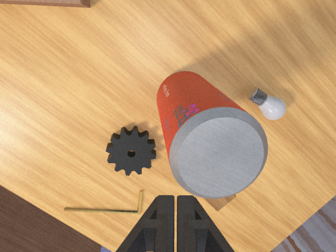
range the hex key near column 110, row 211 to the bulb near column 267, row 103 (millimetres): 197
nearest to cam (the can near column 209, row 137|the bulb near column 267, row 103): can
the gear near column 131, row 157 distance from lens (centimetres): 26.7
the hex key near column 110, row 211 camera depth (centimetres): 29.7
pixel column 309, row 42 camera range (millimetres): 258
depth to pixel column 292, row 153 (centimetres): 29.7
